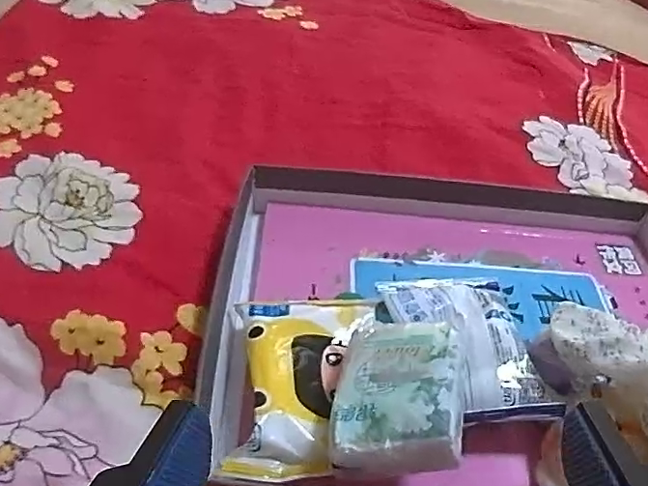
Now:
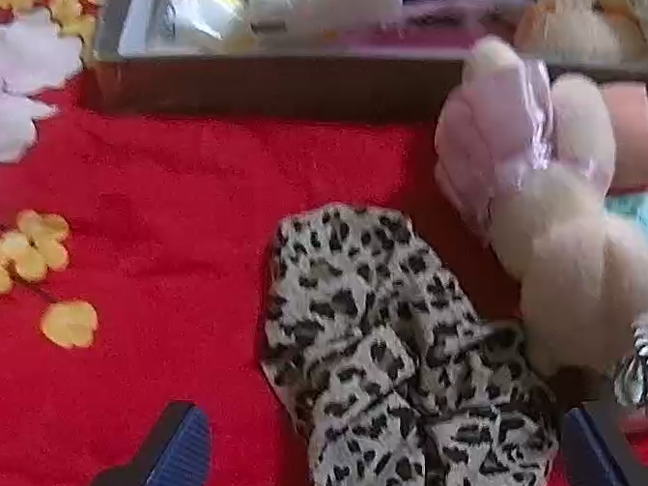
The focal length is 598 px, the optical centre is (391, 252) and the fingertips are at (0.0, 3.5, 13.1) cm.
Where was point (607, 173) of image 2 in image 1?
out of view
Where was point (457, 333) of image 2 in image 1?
out of view
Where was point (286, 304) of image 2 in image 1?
out of view
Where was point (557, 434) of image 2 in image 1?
out of view
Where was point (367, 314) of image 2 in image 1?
out of view
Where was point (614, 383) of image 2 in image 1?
out of view
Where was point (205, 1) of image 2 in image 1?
[286, 422]
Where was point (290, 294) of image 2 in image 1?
out of view
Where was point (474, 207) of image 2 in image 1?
out of view
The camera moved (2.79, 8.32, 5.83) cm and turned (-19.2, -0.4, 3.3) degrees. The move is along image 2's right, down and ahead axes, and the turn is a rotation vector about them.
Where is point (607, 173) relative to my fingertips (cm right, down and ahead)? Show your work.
In image 1: out of view, so can't triangulate
Depth by eye ≈ 15.9 cm
Right of the camera ≈ 6.1 cm
Down from the camera ≈ -2.2 cm
Offset = (right, down, depth) - fingertips = (6.1, -2.2, 15.9) - (0.0, 3.5, 13.1) = (6.1, -5.7, 2.8) cm
Between the fingers? no
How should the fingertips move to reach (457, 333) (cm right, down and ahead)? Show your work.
In image 1: out of view, so can't triangulate
Depth by eye ≈ 16.3 cm
Right of the camera = (x - centre x) × depth / focal length = (457 - 391) × 16.3 / 598 = 1.8 cm
Down from the camera = (y - centre y) × depth / focal length = (333 - 252) × 16.3 / 598 = 2.2 cm
Offset = (right, down, depth) - fingertips = (1.8, 2.2, 16.3) - (0.0, 3.5, 13.1) = (1.8, -1.3, 3.2) cm
Between the fingers? no
